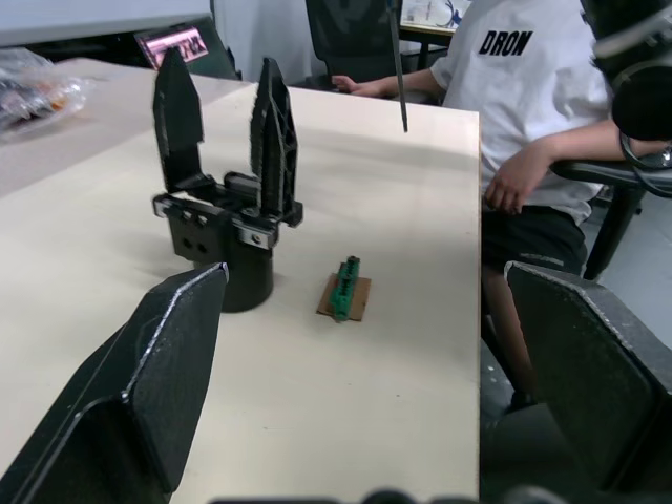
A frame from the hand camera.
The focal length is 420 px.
- What depth does the camera see the surface at (605, 427) at? Answer in a sentence.
- Seen from the camera, the surface at (605, 427) lies at a depth of 2.6 inches.
- Judge whether the person located at (537, 117) lies more than 56 inches away from the camera.
- no
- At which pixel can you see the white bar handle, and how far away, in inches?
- I can't tell, because I don't see any white bar handle.
- From the camera, how far is the surface at (558, 374)? Answer in a sentence.
- The z-distance from the camera to the surface at (558, 374) is 3.1 inches.
